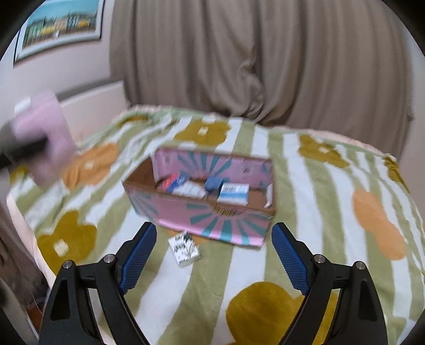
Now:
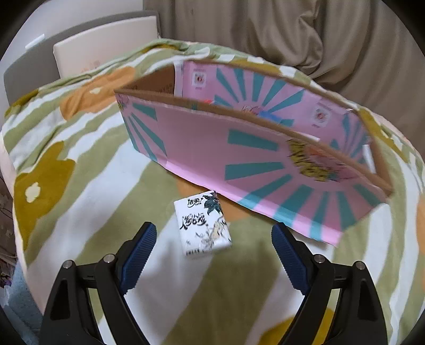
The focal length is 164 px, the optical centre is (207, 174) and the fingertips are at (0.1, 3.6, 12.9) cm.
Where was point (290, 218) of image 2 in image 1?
[230, 237]
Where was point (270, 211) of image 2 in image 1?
[218, 235]
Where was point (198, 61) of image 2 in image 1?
[164, 149]
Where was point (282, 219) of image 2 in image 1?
[224, 238]
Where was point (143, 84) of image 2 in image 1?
[135, 174]
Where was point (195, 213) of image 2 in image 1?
[179, 243]
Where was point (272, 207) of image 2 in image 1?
[218, 233]
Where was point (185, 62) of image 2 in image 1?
[156, 152]
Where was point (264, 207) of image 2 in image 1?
[214, 234]
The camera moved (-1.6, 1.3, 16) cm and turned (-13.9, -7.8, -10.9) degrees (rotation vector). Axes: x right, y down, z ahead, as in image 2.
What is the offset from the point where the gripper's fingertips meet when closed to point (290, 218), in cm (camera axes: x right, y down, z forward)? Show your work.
Same point in image 1: (230, 237)
Lens distortion: too large to triangulate
Depth by eye ≈ 14.2 cm
Right of the camera ≈ 8.2 cm
Down from the camera ≈ 4.4 cm
From the fingertips = (right, down, depth) − fingertips = (8.2, 4.4, 14.2) − (0.1, 3.6, 12.9) = (8.1, 0.8, 1.3) cm
Between the fingers? no
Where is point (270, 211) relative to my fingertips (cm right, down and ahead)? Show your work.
Same point in image 1: (218, 235)
Lens distortion: too large to triangulate
Depth by eye ≈ 14.9 cm
Right of the camera ≈ 6.2 cm
Down from the camera ≈ 3.6 cm
From the fingertips = (right, down, depth) − fingertips = (6.2, 3.6, 14.9) − (0.1, 3.6, 12.9) = (6.1, 0.0, 2.0) cm
Between the fingers? no
